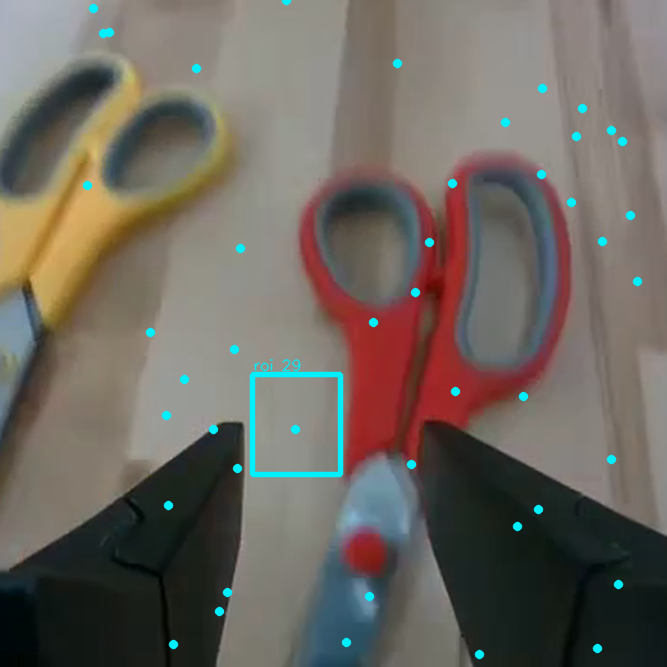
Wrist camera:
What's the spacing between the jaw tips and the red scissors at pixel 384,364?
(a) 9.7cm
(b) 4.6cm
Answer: b
